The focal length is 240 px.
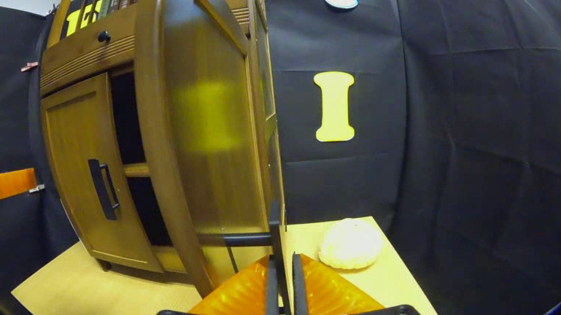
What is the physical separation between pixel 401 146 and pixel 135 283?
122.7 centimetres

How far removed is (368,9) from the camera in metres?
0.829

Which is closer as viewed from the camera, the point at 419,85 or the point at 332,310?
the point at 332,310

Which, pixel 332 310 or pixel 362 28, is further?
pixel 362 28

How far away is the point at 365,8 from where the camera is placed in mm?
826

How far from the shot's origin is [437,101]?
2.491 ft

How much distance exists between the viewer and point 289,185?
102.6 centimetres

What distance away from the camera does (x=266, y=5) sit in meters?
0.793

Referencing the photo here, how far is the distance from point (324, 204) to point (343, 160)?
253 millimetres

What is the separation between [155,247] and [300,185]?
2.288 ft

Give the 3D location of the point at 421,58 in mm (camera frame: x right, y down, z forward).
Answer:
(608, -476, 789)

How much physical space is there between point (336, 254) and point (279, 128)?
23.73 inches

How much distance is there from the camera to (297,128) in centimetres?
95.4

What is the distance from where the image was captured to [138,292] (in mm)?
466

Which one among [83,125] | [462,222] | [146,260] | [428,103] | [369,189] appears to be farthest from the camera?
[369,189]

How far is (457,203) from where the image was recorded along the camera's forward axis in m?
0.697

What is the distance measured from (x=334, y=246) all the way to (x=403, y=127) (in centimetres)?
74.8

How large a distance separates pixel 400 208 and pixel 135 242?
1.141 m

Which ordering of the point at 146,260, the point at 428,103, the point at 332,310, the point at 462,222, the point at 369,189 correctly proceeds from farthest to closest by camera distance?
the point at 369,189 → the point at 428,103 → the point at 462,222 → the point at 146,260 → the point at 332,310

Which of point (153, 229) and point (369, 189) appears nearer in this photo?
point (153, 229)

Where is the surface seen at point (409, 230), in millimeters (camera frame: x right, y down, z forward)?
(643, 420, 990)

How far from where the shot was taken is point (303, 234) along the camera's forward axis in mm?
770

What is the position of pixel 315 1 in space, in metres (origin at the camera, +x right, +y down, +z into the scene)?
(0.156, -0.779, 0.805)
